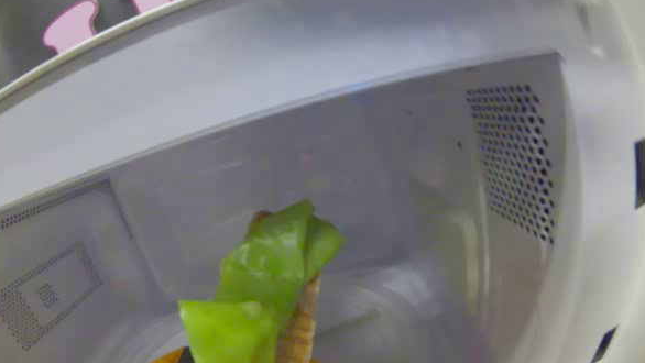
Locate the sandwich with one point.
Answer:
(269, 351)

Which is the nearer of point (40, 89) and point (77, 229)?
point (40, 89)

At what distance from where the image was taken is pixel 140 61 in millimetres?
62

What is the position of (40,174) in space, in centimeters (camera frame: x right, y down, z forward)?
(-6.7, -0.3, 6.6)

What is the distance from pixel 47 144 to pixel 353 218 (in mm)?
306

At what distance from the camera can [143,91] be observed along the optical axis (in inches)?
2.49

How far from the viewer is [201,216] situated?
0.35 meters

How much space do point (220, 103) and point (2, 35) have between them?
31.56 inches

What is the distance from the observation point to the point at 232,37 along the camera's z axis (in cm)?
6.2

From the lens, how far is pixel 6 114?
61 mm

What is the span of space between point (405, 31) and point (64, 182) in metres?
0.09

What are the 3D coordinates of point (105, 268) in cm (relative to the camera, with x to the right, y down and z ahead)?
(-20.2, 9.4, 27.9)

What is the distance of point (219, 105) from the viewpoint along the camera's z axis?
0.214 ft

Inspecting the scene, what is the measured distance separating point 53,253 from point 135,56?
24.9 cm

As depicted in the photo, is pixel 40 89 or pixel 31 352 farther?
pixel 31 352

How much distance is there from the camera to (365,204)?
0.35m

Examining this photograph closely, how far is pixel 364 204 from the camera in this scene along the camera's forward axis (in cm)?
34.6
